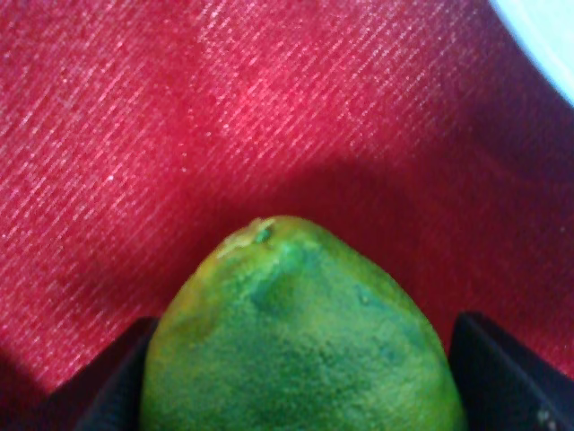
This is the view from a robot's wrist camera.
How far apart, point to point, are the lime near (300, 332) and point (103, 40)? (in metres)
I get 0.073 metres.
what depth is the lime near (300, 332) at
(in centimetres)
It's about 8.2 centimetres away.
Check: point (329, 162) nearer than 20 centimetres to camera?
Yes
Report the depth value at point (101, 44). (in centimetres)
Looks like 11.3 centimetres.
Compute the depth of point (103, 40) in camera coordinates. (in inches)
Point (103, 40) sits about 4.4 inches away.
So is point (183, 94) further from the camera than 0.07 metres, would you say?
Yes
